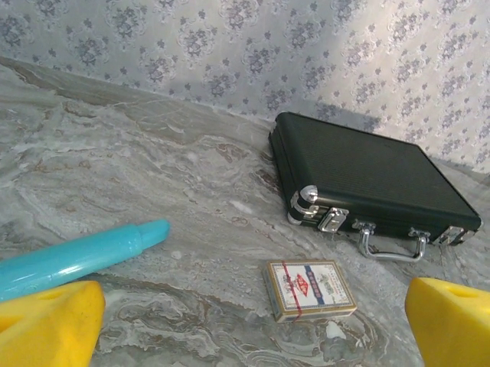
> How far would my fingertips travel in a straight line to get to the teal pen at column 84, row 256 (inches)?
8.3 in
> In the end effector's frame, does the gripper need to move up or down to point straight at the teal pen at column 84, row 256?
down
